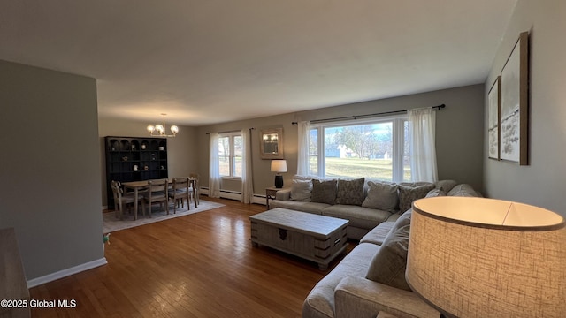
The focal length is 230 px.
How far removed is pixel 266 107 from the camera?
472 cm

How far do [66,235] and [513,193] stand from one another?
4.22m

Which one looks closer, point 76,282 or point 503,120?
point 503,120

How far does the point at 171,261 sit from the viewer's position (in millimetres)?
2949

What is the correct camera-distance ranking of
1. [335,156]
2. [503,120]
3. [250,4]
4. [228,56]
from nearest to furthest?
1. [250,4]
2. [503,120]
3. [228,56]
4. [335,156]

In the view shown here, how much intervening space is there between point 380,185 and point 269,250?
2.05 meters

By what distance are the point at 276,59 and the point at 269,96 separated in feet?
4.96

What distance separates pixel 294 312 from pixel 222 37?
2.37m

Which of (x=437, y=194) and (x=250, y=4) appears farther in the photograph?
(x=437, y=194)

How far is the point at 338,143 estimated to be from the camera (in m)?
4.79

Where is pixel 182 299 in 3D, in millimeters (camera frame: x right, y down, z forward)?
(-948, 1323, 2197)

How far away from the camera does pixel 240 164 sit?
6.84 meters

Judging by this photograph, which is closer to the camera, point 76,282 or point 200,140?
point 76,282

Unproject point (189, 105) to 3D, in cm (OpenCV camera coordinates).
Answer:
(-176, -101, 438)

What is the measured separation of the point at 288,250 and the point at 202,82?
2434mm

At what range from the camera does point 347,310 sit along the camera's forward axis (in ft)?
4.21

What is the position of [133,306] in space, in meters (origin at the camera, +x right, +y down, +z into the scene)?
(-1.34, 1.33, 2.09)

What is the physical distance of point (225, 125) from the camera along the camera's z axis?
6945 millimetres

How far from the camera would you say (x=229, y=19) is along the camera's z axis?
161 cm

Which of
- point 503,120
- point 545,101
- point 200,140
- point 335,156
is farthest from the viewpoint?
point 200,140

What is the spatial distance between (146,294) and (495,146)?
358cm

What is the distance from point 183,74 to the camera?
2705 millimetres

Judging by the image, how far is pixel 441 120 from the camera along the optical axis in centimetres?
364
